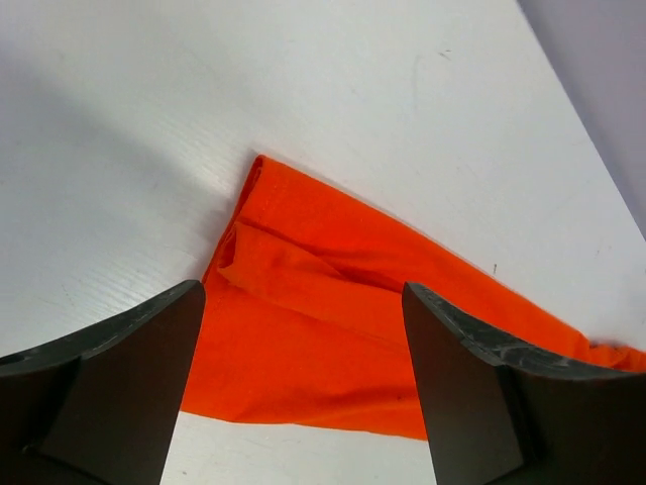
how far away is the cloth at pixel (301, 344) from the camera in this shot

11.2 inches.

